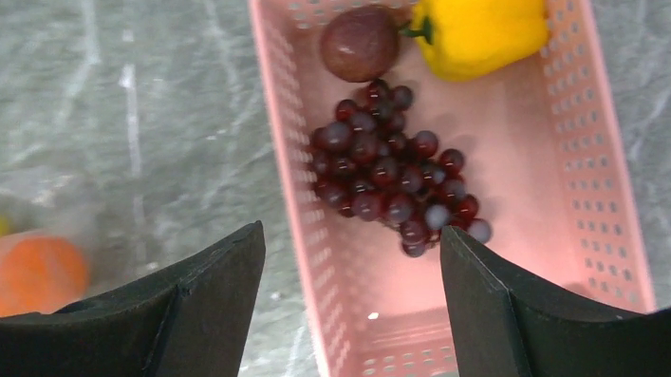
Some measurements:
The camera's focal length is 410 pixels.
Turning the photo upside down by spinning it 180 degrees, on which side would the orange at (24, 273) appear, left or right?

right

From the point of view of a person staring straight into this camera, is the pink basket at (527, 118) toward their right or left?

left

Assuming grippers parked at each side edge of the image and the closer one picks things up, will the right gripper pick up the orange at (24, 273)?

no

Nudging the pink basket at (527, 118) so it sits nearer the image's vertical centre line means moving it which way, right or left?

left

